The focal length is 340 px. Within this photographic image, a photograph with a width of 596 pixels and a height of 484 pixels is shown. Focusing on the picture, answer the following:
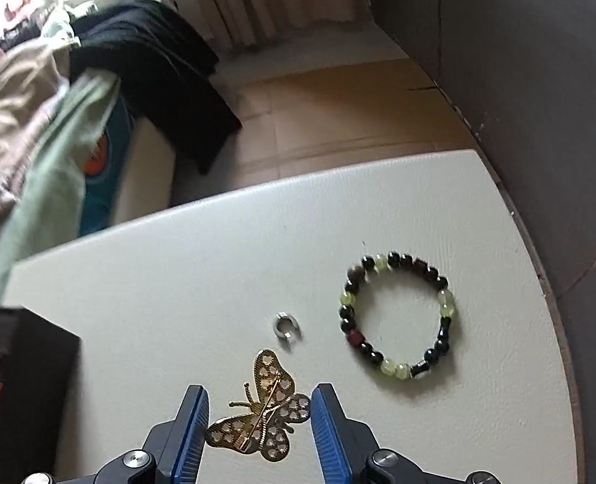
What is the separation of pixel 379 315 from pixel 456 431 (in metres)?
0.071

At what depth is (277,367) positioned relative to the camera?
0.166 metres

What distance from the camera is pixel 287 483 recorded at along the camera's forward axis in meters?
0.132

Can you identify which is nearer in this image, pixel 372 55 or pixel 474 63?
pixel 474 63

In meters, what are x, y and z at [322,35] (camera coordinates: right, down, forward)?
(0.135, -0.945, 1.331)

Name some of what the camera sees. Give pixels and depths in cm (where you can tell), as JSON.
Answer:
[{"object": "gold butterfly brooch", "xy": [261, 415], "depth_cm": 15.3}, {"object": "white desk", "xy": [154, 272], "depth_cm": 21.8}, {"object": "black box", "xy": [16, 393], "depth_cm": 13.5}, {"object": "beaded bracelet", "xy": [399, 316]}, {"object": "small silver ring", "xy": [284, 326]}]

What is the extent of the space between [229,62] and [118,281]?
4.595 ft

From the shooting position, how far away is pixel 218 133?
965mm

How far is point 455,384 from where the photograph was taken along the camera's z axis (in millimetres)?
142

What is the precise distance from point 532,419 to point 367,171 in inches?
7.04

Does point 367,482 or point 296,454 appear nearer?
point 367,482

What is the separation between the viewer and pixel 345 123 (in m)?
0.943

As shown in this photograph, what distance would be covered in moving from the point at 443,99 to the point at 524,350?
1006 millimetres

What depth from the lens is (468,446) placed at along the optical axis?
0.405 feet

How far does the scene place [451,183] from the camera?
0.205 metres

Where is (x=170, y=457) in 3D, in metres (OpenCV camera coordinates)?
(-0.030, 0.051, 0.066)

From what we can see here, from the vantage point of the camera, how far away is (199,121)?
2.904 ft

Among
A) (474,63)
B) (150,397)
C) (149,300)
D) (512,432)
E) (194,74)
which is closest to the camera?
(512,432)
